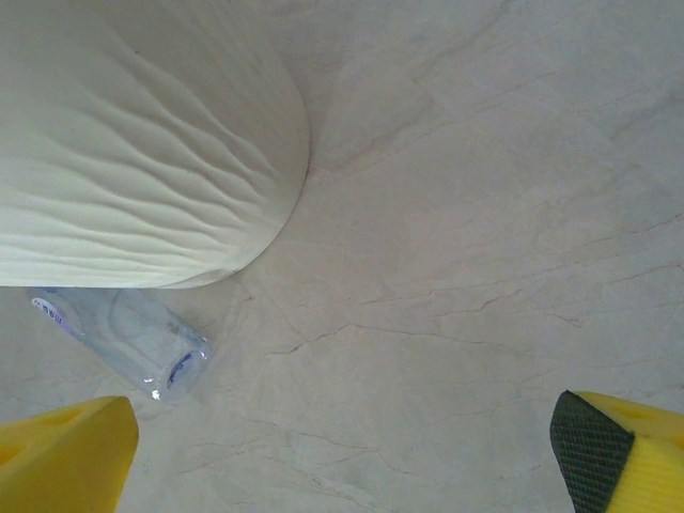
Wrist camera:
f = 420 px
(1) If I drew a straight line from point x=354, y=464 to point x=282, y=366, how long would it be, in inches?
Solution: The distance is about 3 in.
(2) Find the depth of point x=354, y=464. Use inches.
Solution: The camera is 11 in from point x=354, y=464.
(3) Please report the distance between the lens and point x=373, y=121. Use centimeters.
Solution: Point x=373, y=121 sits about 32 cm away.
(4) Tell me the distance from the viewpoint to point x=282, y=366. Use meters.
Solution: Estimated at 0.31 m.
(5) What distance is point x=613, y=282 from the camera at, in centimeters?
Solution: Point x=613, y=282 sits about 25 cm away.
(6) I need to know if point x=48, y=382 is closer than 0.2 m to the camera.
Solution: no
